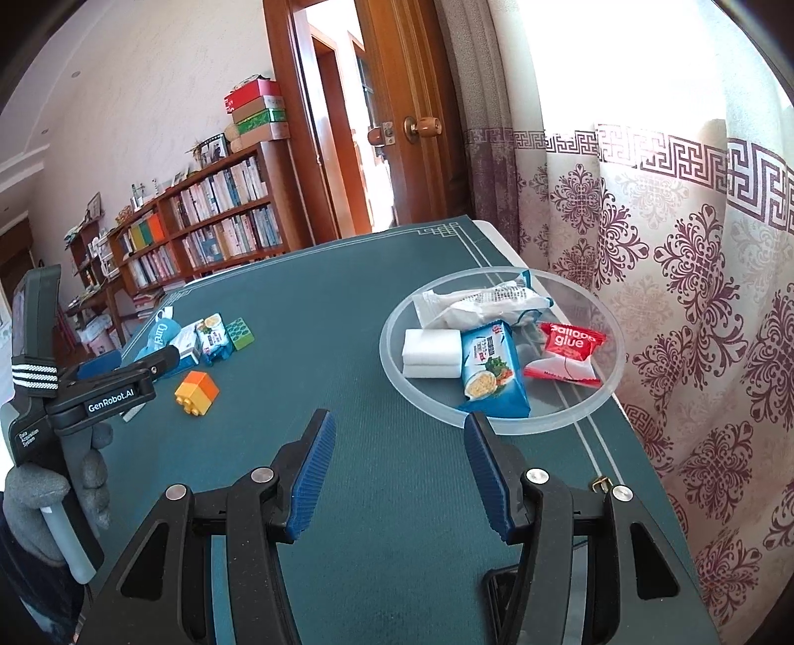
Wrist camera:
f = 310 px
Operator: If x-coordinates increased from the right edge toward the left edge, would the red glue packet at (x=568, y=355) have a lower x-coordinate than the white sponge?
Robot: yes
Operator: Is the red glue packet at (x=568, y=355) neither left of the centre nor in the exact middle of the photo?
Robot: yes
